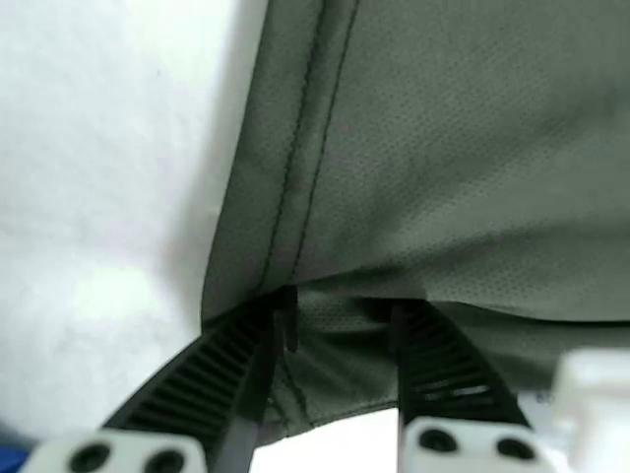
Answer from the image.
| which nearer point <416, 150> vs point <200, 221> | Point <416, 150>. |
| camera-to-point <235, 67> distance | 4.6 in. |
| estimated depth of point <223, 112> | 4.8 in. |
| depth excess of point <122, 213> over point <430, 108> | 1.1 in. |
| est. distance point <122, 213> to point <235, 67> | 2.1 in. |
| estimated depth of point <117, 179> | 5.0 in. |
